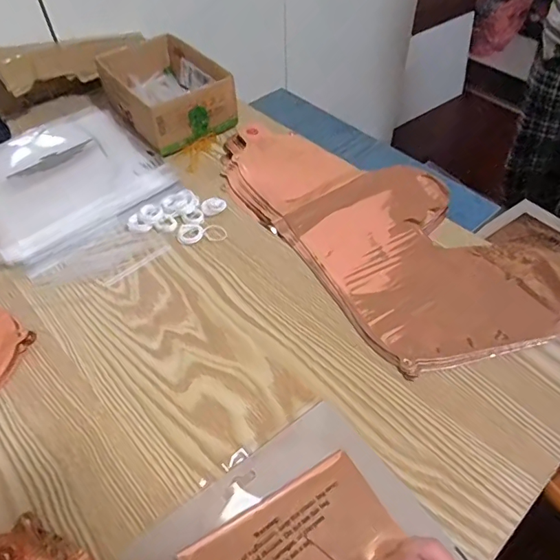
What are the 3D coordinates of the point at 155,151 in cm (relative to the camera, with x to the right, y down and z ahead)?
(-16.4, -17.0, 61.4)

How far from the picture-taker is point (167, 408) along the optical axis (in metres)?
0.393

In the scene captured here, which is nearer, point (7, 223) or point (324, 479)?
point (324, 479)

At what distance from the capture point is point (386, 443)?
36.8cm

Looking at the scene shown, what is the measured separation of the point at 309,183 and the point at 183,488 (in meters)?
0.362

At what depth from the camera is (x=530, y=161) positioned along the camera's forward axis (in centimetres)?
106.4

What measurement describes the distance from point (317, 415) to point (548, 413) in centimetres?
18.8

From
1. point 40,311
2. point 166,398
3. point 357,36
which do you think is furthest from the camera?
point 357,36

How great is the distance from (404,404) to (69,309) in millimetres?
331

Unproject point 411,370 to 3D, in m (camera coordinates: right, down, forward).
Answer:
(0.115, 0.079, 0.405)

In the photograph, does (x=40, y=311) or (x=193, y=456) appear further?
(x=40, y=311)

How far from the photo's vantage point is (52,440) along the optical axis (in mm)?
380

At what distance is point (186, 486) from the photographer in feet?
1.160

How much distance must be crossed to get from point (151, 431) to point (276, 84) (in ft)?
3.303

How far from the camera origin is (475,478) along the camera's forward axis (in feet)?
1.150

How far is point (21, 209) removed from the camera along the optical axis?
0.551 meters

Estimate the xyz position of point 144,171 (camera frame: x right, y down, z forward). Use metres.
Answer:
(-0.172, -0.137, 0.590)

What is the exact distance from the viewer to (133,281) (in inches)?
19.07

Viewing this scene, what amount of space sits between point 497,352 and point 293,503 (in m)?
0.224

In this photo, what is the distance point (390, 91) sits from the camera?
4.900 ft

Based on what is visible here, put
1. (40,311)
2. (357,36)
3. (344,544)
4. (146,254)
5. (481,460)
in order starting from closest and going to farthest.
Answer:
(344,544), (481,460), (40,311), (146,254), (357,36)

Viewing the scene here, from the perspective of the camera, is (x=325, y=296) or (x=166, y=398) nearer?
(x=166, y=398)

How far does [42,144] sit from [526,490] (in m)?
0.671
